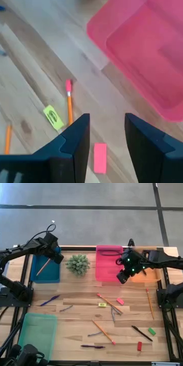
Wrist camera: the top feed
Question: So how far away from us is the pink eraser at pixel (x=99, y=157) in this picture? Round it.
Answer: approximately 0.29 metres

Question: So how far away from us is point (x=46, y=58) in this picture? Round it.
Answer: approximately 0.35 metres

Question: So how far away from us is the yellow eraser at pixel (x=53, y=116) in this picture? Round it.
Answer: approximately 0.33 metres

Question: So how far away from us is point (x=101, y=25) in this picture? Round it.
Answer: approximately 0.27 metres

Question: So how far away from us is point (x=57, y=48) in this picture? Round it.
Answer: approximately 0.34 metres

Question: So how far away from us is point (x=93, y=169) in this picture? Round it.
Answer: approximately 0.30 metres

